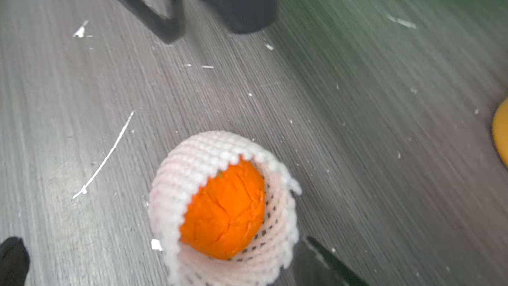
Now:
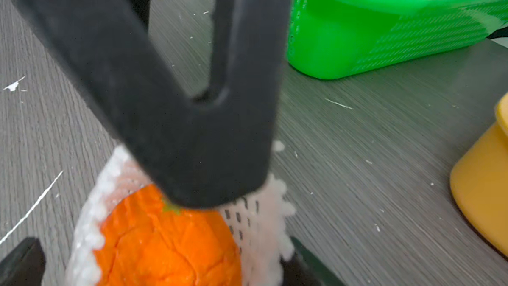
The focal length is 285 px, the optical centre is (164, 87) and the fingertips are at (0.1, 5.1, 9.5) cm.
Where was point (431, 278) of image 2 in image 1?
[434, 197]
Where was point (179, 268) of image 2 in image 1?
[219, 214]
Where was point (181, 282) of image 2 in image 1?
[220, 222]
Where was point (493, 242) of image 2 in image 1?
out of view
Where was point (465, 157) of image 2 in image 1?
out of view
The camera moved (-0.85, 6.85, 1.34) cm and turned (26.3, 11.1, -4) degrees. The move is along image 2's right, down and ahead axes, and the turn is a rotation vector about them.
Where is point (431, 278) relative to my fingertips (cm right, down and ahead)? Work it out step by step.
In image 1: (434, 197)
Lens distortion: small
Corrected for the turn = (434, 197) rotated by (-26.3, -11.1, 4) degrees = (400, 377)
Disparity in y = 377 − 278 = 99 px
Pixels from centre = 377 − 87 = 290 px
Depth = (focal length × move down − pixels from centre × move ahead) ÷ disparity = (285 × 6.85 − 290 × 1.34) ÷ 99 = (1952.25 − 388.6) ÷ 99 = 1563.65 ÷ 99 = 15.8 cm
Right of the camera ≈ 14.9 cm
Down from the camera ≈ 9.9 cm
From the fingertips = (right, down, depth) − fingertips = (14.9, 9.9, 15.8) − (0.1, 5.1, 9.5) = (14.8, 4.8, 6.3) cm
Between the fingers? no
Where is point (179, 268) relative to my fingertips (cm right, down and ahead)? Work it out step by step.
In image 1: (219, 214)
Lens distortion: small
Corrected for the turn = (219, 214) rotated by (-26.3, -11.1, 4) degrees = (155, 428)
Disparity in y = 428 − 268 = 160 px
Pixels from centre = 428 − 87 = 341 px
Depth = (focal length × move down − pixels from centre × move ahead) ÷ disparity = (285 × 6.85 − 341 × 1.34) ÷ 160 = (1952.25 − 456.94) ÷ 160 = 1495.31 ÷ 160 = 9.3 cm
Right of the camera ≈ 0.5 cm
Down from the camera ≈ 5.5 cm
From the fingertips = (right, down, depth) − fingertips = (0.5, 5.5, 9.3) − (0.1, 5.1, 9.5) = (0.4, 0.4, -0.2) cm
Between the fingers? yes
